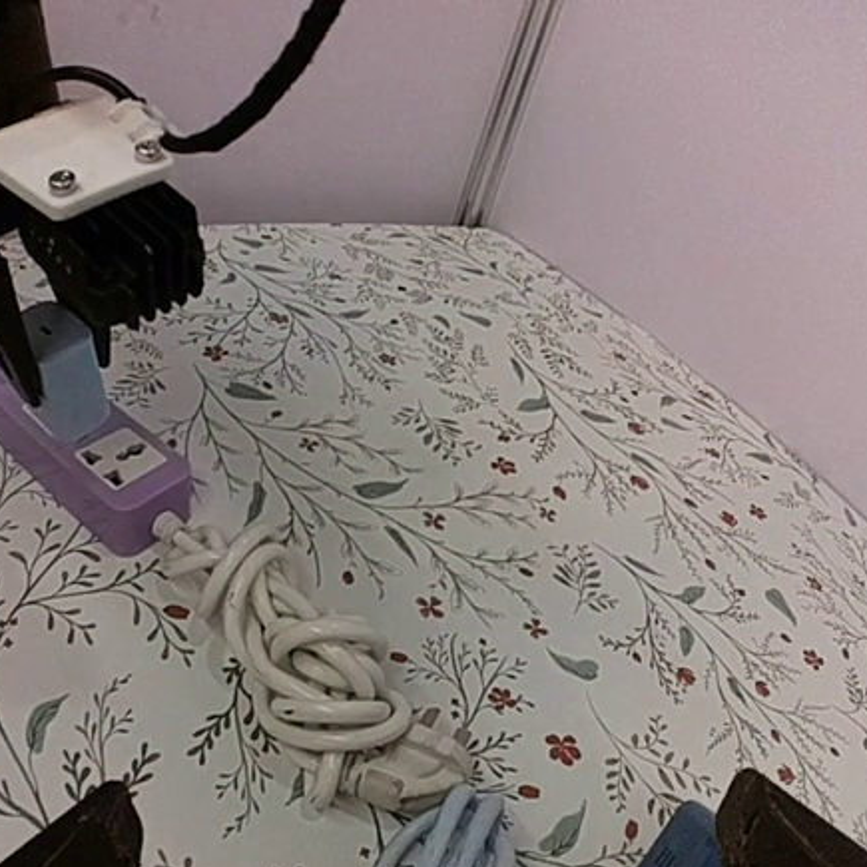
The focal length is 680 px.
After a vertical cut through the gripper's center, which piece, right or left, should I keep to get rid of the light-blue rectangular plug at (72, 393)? Right
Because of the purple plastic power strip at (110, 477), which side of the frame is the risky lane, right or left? Left
